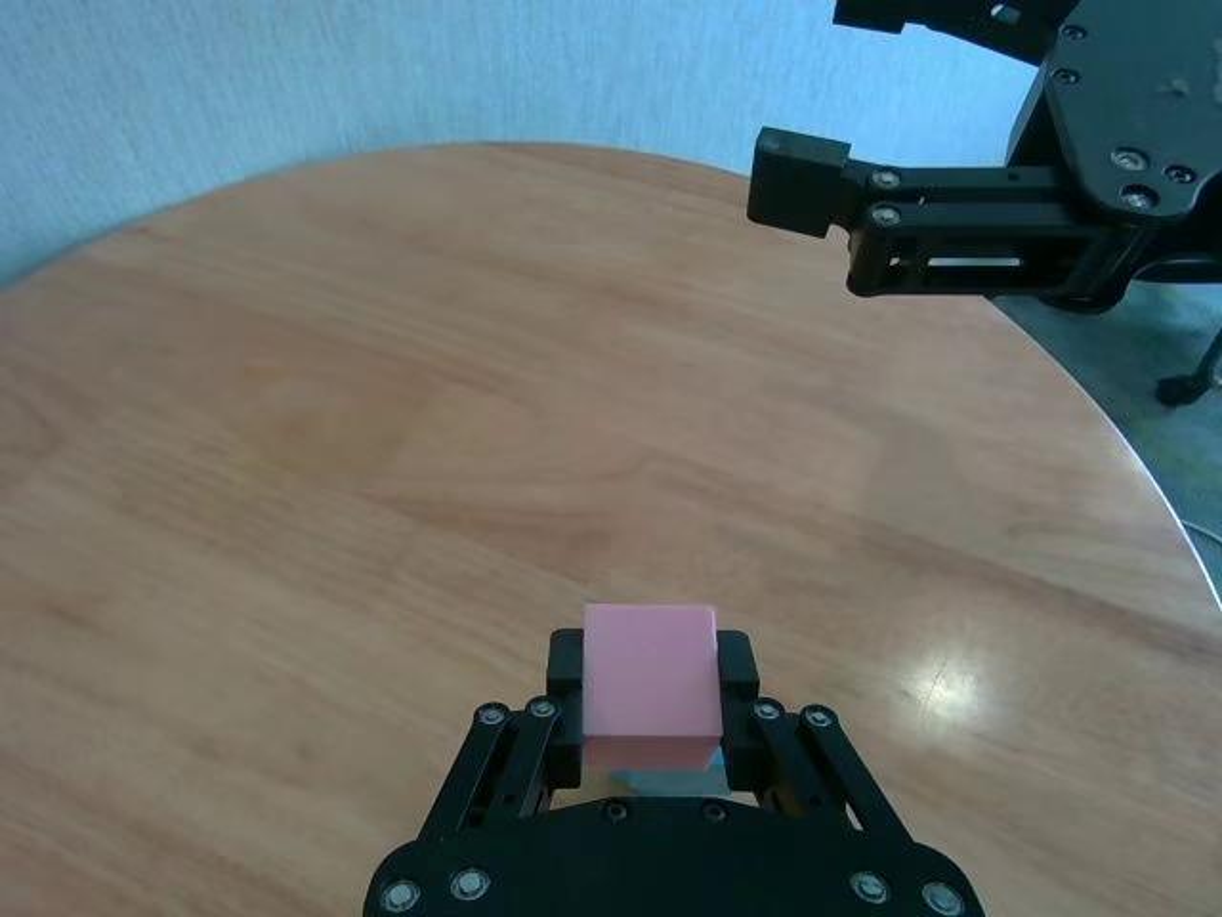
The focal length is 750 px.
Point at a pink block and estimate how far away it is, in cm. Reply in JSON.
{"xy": [652, 702], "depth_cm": 15.5}
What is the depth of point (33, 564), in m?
0.290
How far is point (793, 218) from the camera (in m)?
0.154
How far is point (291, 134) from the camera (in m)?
0.460
